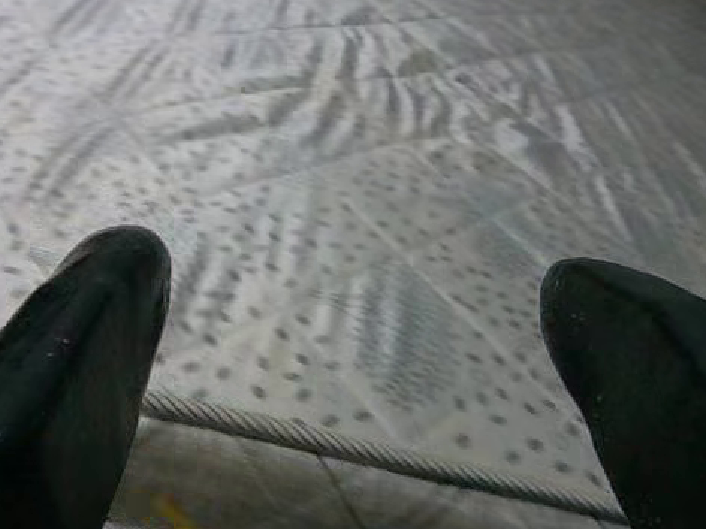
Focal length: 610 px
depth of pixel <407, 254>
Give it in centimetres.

39.0 centimeters

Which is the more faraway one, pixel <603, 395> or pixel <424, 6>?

pixel <424, 6>

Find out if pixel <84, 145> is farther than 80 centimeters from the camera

no

